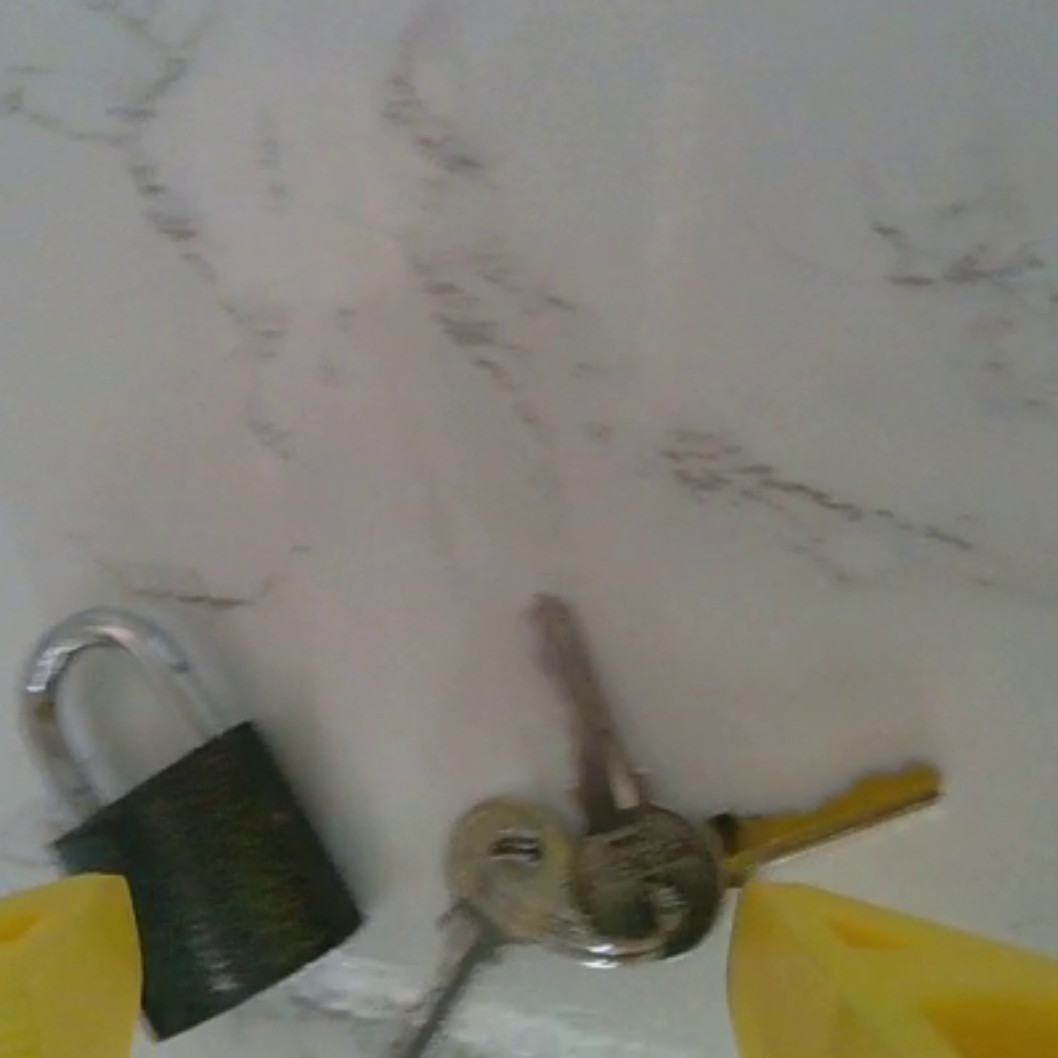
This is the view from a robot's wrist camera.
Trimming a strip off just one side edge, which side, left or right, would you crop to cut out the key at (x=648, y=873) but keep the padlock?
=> right
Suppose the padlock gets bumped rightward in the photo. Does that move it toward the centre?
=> yes
